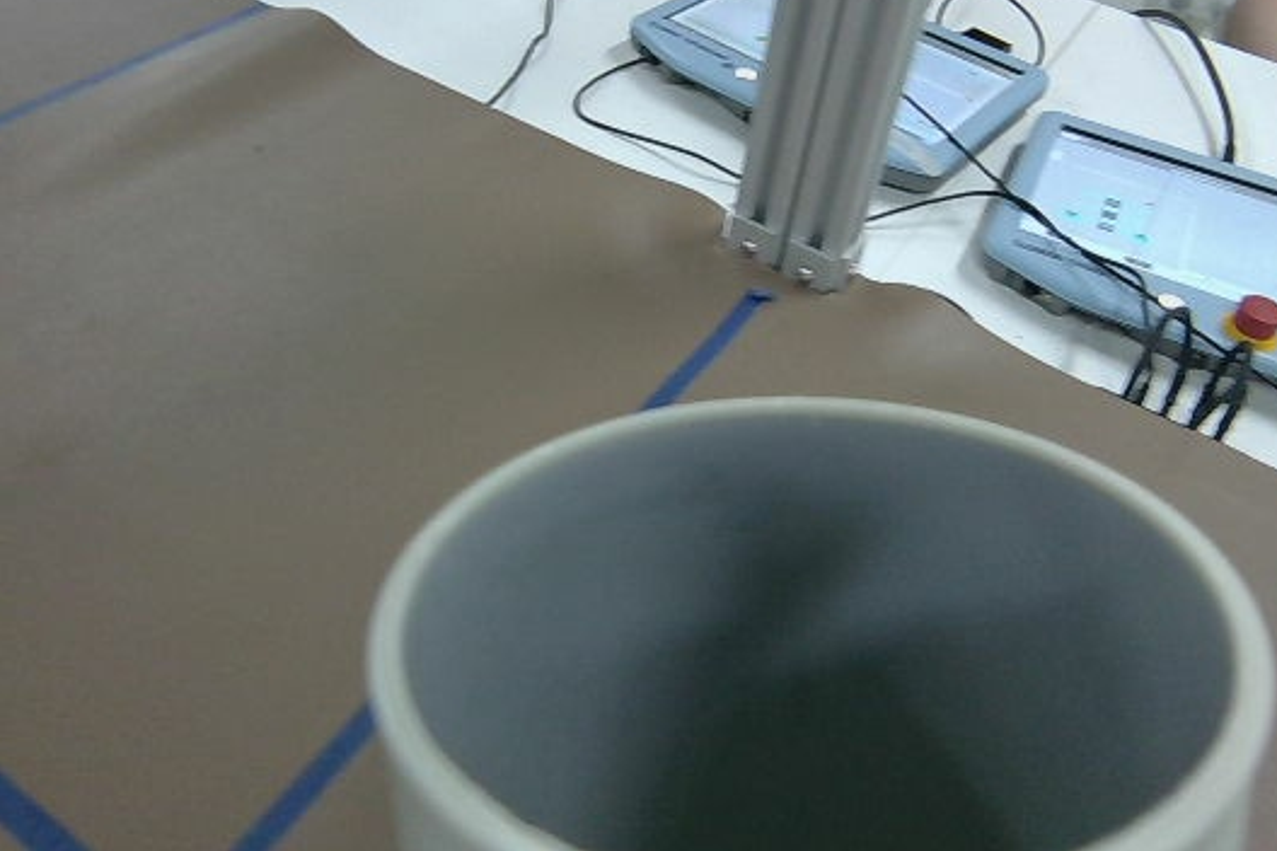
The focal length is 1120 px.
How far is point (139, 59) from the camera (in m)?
0.66
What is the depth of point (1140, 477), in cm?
49.9
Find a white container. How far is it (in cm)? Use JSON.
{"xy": [777, 624], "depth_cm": 14.4}
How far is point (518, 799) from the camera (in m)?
0.13
